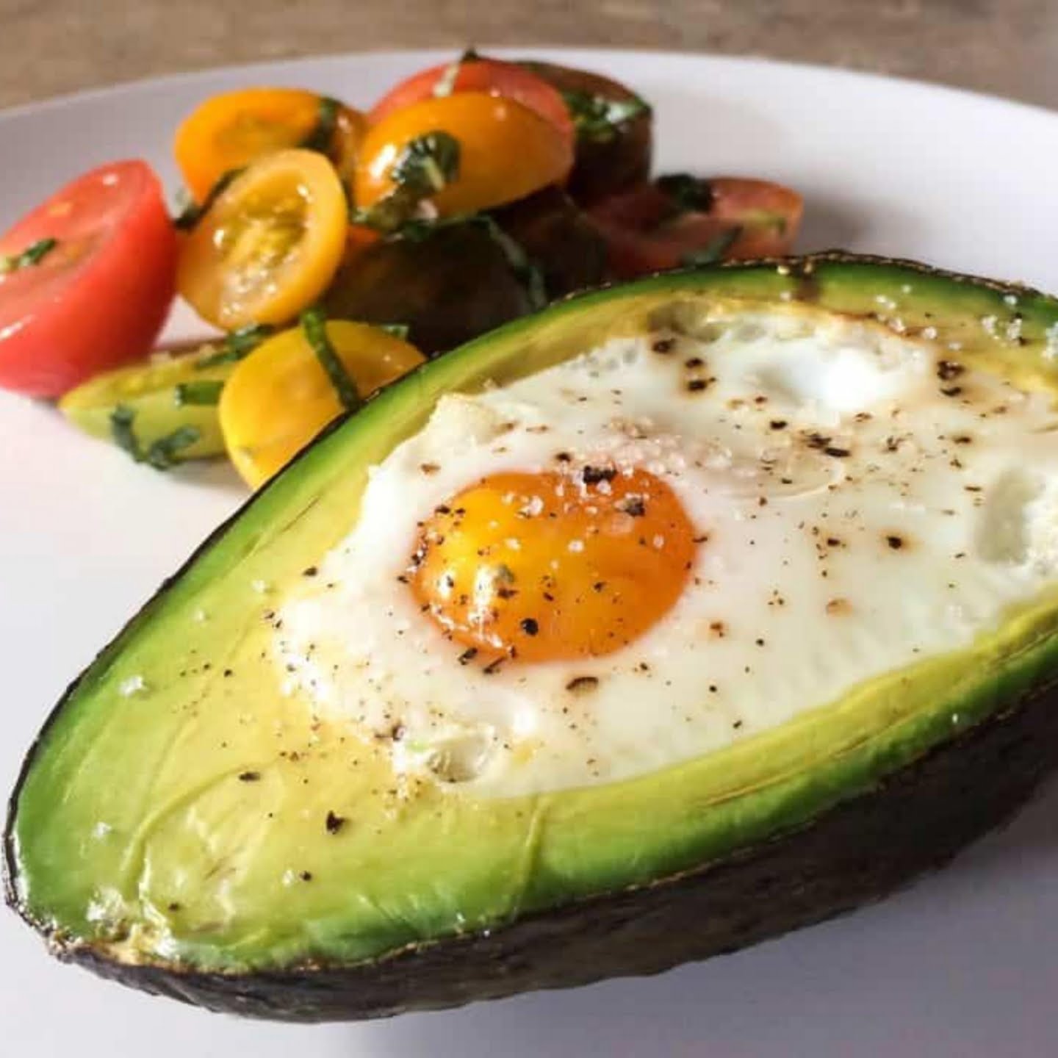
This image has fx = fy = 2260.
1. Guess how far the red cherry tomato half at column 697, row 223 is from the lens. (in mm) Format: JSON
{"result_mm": 327}
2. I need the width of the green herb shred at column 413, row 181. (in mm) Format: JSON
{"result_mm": 6}
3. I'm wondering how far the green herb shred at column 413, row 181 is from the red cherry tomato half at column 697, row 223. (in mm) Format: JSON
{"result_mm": 46}
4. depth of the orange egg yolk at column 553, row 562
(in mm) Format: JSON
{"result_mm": 221}
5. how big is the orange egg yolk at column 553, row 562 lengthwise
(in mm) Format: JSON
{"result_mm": 28}
